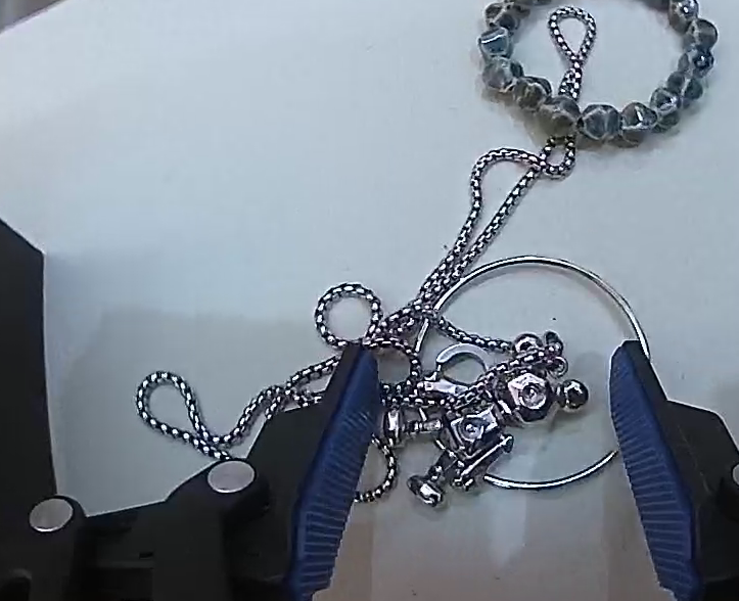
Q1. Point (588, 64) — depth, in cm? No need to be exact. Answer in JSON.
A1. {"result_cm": 15}

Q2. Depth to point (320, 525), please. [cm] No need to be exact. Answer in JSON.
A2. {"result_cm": 8}

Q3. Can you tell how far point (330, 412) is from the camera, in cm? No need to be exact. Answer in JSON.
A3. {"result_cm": 10}

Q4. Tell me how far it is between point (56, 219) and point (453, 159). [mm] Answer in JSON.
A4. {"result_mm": 109}

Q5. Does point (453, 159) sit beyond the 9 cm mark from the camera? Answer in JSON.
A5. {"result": true}

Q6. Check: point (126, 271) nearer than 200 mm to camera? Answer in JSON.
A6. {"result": true}

